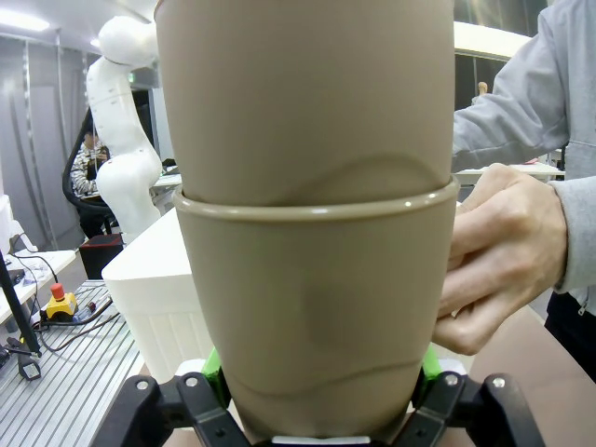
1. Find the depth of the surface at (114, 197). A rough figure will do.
0.68 meters
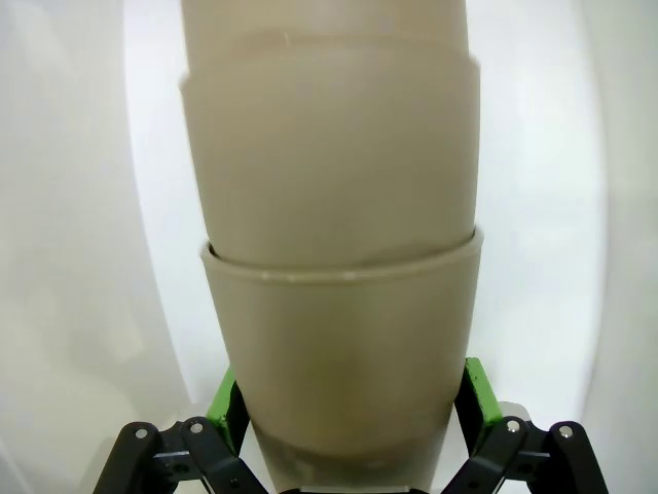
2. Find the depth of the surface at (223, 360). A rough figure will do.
0.22 meters
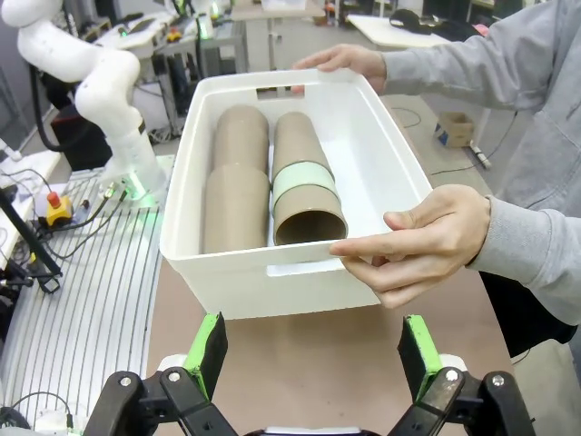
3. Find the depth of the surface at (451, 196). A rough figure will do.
0.24 meters
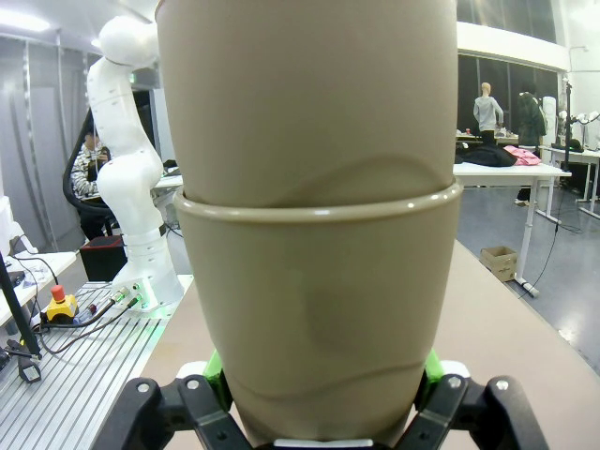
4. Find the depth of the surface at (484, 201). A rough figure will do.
4.56 meters
